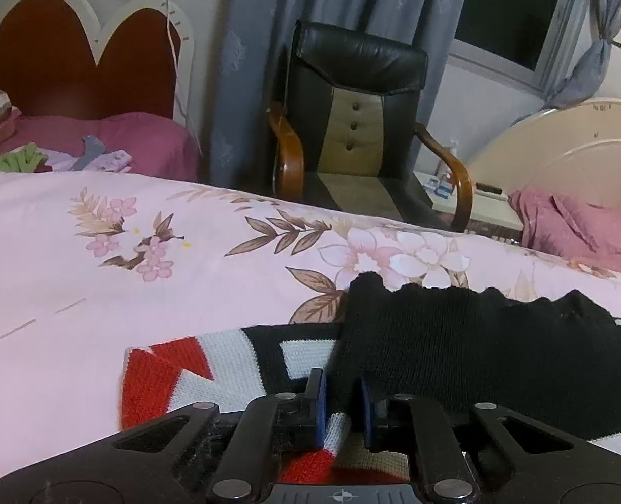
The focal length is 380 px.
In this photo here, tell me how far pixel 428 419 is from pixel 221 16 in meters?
1.425

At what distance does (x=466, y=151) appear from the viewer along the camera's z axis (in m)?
1.506

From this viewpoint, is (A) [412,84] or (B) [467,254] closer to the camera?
(B) [467,254]

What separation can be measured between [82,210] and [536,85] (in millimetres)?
1780

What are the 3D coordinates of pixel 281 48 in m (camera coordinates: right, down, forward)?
(-0.106, -0.677, 1.129)

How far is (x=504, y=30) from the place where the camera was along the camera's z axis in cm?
125.0

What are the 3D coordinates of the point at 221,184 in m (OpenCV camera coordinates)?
(-0.332, -0.255, 1.380)

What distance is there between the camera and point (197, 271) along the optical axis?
8.21 inches

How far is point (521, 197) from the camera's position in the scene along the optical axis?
1.458 m

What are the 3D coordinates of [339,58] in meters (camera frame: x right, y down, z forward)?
(0.075, -0.585, 1.034)

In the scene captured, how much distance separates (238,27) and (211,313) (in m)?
1.214

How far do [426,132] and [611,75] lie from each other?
1041mm

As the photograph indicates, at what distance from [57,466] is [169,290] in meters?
0.141

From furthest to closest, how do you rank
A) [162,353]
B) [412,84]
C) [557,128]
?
1. [557,128]
2. [412,84]
3. [162,353]

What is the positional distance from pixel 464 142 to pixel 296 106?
807 millimetres

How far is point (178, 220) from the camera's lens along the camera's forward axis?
0.238 metres

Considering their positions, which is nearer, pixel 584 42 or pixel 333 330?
pixel 333 330

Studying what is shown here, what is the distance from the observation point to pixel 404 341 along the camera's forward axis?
157 millimetres

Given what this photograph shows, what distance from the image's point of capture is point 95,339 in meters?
0.154

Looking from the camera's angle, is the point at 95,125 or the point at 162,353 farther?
the point at 95,125

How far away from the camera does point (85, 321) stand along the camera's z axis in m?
0.161

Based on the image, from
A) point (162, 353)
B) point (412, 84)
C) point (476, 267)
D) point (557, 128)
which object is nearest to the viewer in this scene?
point (162, 353)

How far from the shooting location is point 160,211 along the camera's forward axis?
0.241 metres
